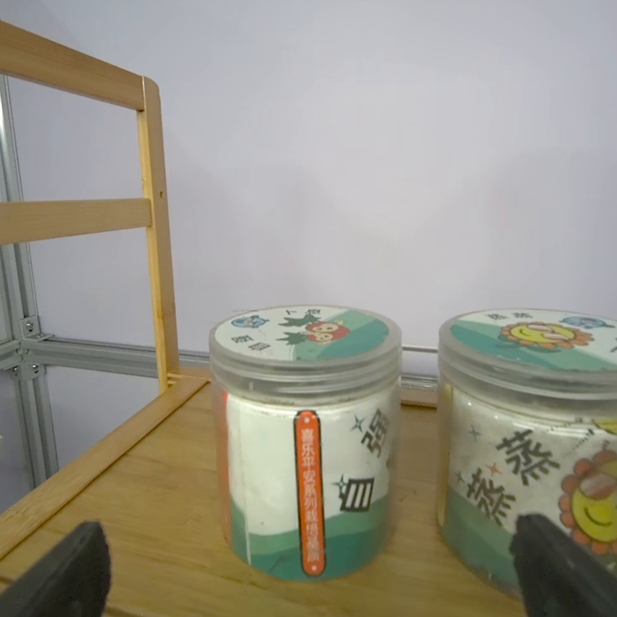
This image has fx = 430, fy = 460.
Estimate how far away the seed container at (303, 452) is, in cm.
17.3
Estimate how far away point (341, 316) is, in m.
0.20
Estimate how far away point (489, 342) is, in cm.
16.6
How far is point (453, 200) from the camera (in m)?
0.45
